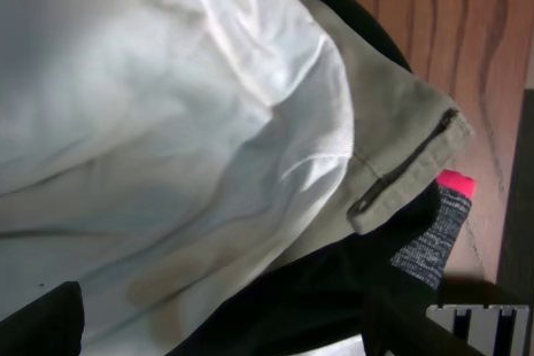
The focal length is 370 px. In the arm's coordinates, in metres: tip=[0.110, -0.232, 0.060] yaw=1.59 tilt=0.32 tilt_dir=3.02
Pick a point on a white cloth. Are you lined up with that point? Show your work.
White cloth: pixel (107, 122)
Spot straight below the gripper: (219, 283)
Offset right in the picture ≈ -0.034 m
Offset up in the picture ≈ 0.050 m
Picture right, in the arm's axes = (cos(yaw), sin(yaw)) = (cos(1.59), sin(1.59)) = (-0.019, 1.000)
Picture up, in the arm's axes = (-sin(yaw), cos(yaw)) = (-1.000, -0.019)
Move = offset right * picture right + offset up * picture up = -0.034 * (-0.019, 1.000) + 0.050 * (-1.000, -0.019) = (-0.049, -0.035) m
Target = tip + move = (0.110, -0.232) + (-0.049, -0.035) = (0.061, -0.267) m
Distance to move = sqrt((-0.049)^2 + (-0.035)^2) = 0.060 m
Lined up (within 0.02 m)? 0.060 >= 0.02, so no
